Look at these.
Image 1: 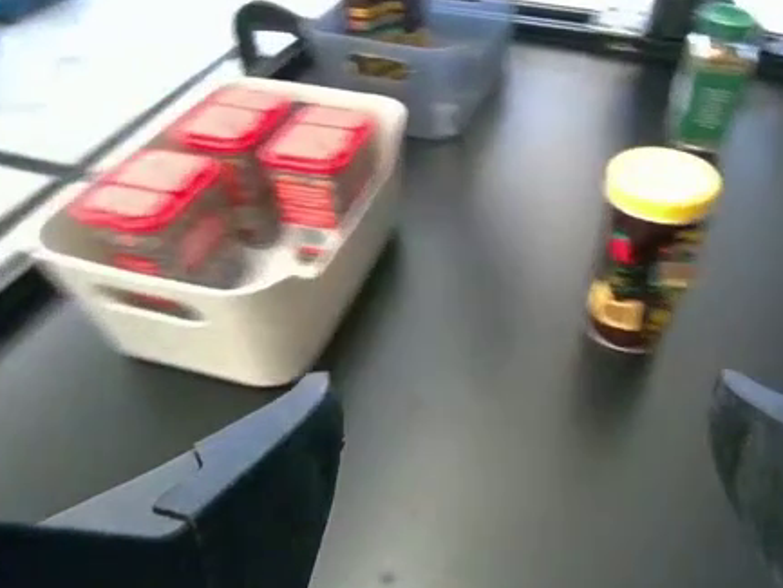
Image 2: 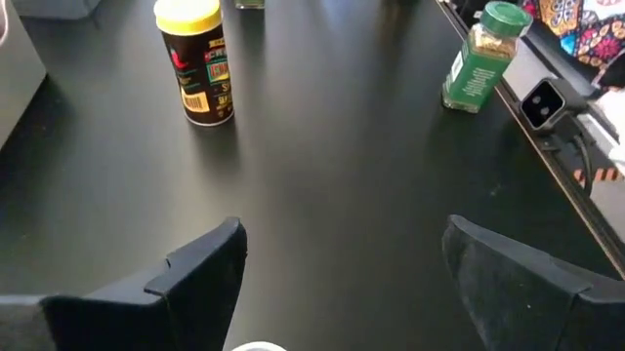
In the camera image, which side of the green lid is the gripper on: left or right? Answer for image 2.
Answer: Left.
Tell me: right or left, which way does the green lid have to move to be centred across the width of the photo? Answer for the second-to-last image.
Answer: Left.
